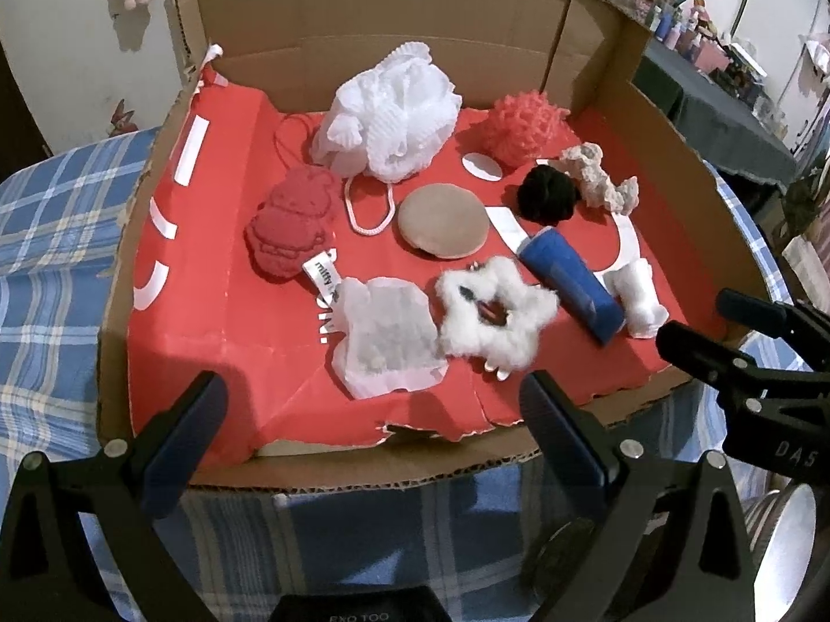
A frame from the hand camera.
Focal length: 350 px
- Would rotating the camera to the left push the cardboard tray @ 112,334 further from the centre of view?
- No
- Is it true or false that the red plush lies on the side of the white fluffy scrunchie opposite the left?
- False
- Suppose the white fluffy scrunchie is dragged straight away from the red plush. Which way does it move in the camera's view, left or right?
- Right
